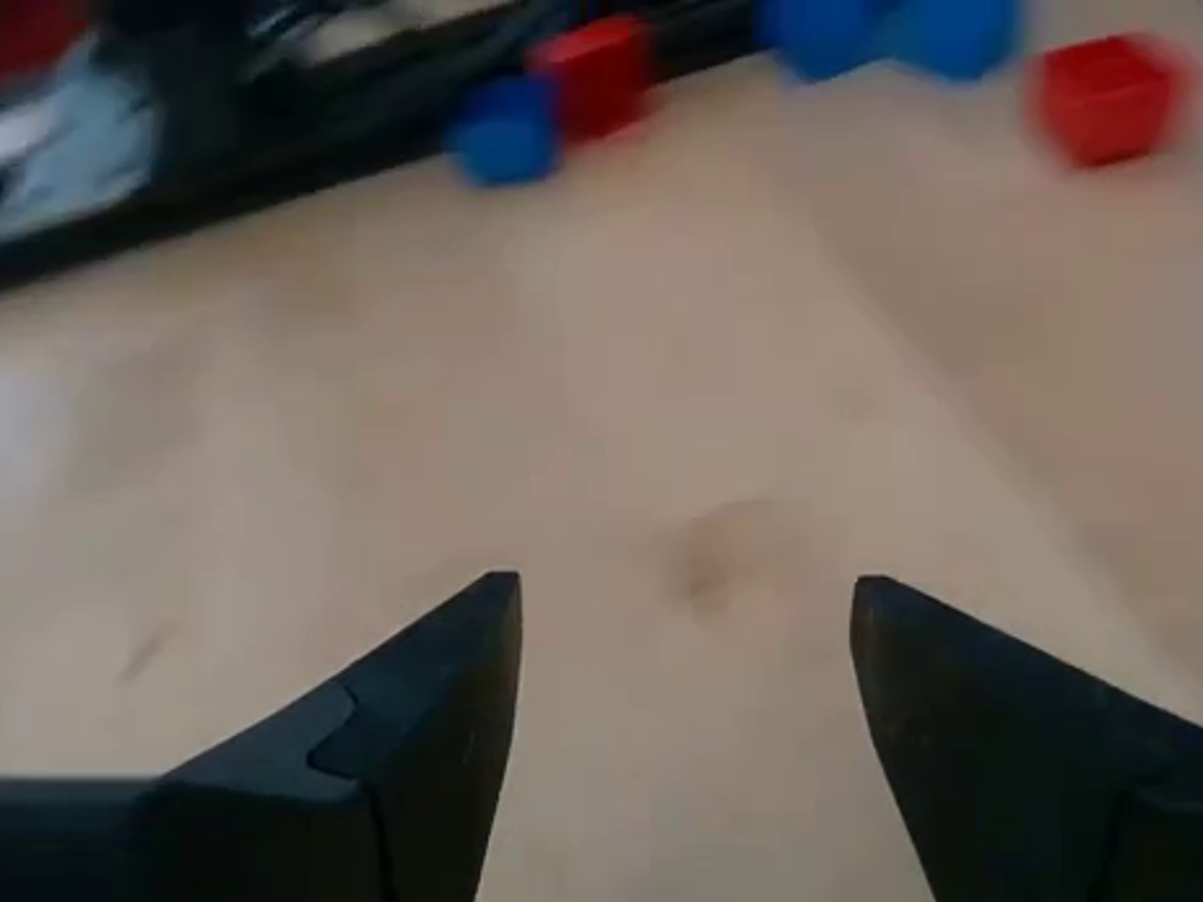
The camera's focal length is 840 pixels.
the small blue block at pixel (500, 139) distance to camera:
11.1in
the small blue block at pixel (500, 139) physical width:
1.5in
